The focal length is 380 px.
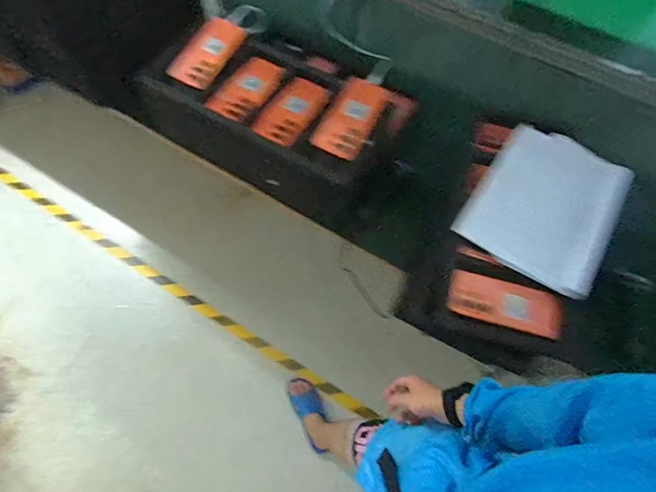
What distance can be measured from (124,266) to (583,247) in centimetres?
152.8

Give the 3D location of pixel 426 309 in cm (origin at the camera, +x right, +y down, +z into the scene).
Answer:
(16.9, 11.0, 66.0)

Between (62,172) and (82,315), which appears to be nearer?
(82,315)

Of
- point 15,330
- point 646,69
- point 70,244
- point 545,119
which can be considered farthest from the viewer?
point 70,244

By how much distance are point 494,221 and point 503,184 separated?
76 mm

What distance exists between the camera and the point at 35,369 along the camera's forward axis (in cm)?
133.6

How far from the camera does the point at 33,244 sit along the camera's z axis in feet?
5.050

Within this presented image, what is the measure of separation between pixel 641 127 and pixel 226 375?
146.2cm

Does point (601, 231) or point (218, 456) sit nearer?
point (601, 231)

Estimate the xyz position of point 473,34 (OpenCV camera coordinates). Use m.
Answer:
(0.414, -0.602, 1.093)

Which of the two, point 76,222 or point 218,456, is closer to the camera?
point 218,456

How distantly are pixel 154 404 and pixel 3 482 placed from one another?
1.478 ft

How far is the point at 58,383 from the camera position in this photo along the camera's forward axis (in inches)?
52.45

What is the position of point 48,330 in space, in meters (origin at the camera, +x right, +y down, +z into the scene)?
(-1.030, 0.311, 1.414)

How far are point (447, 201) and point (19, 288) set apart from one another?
5.228 ft

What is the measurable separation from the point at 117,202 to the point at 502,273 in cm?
151.1

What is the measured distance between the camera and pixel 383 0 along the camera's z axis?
123.0 cm

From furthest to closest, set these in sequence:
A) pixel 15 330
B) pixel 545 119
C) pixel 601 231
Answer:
pixel 15 330 > pixel 545 119 > pixel 601 231

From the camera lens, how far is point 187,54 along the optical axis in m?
0.794

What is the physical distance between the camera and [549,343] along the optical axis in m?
0.588

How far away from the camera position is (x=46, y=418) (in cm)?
128.1

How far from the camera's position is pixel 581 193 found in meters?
0.654

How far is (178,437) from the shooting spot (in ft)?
4.354
